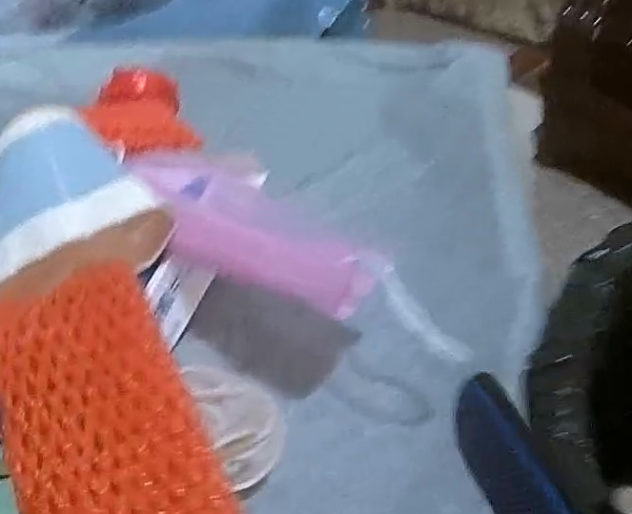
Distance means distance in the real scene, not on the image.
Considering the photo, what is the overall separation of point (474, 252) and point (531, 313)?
0.052m

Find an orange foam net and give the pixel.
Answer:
[113, 440]

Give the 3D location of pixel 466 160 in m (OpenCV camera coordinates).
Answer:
(0.093, -0.057, 0.346)

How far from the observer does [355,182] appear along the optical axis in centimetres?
36.4

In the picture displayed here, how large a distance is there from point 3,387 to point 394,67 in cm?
39.3

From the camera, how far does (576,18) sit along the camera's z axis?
3.615ft

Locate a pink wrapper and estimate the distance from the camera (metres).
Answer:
(275,249), 0.218 metres

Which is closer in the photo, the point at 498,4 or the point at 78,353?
the point at 78,353

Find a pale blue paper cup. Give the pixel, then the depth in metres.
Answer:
[66, 192], 0.212 metres

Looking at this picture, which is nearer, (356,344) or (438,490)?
(438,490)

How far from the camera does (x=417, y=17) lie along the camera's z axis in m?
2.155

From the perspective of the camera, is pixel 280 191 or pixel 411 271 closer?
pixel 411 271

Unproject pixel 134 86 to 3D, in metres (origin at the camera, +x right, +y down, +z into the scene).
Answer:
(-0.127, -0.122, 0.391)

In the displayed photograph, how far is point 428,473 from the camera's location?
21.2 centimetres

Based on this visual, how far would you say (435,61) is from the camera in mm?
458

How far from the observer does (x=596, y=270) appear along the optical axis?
0.865 ft

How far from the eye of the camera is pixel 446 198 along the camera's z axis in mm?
331

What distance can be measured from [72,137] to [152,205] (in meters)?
0.052

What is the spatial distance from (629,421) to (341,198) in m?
0.250

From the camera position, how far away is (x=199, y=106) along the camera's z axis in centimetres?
43.6
